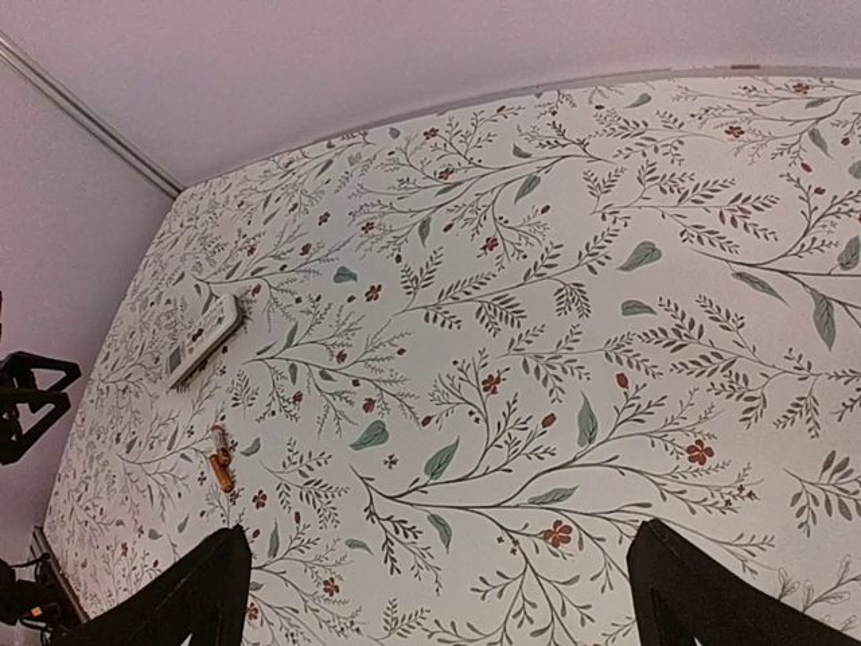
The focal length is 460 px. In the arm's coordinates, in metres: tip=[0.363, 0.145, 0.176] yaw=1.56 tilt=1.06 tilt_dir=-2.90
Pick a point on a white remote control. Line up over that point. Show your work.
White remote control: pixel (222, 316)
Where the gripper would land: (565, 565)
Offset right in the image ≈ -0.319 m
Offset up in the image ≈ 0.253 m
Image right, in the arm's axes = (cos(yaw), sin(yaw)) = (cos(1.56), sin(1.56)) = (0.011, 1.000)
Image up, in the arm's axes = (-sin(yaw), cos(yaw)) = (-1.000, 0.011)
Move = offset right · image right + offset up · image up = -0.319 · (0.011, 1.000) + 0.253 · (-1.000, 0.011) = (-0.257, -0.316) m
Target = tip + move = (0.363, 0.145) + (-0.257, -0.316) = (0.106, -0.171) m
Length of the move = √((-0.257)² + (-0.316)²) = 0.407 m
Lined up to begin with (within 0.02 m)? 0.407 ≥ 0.02, so no
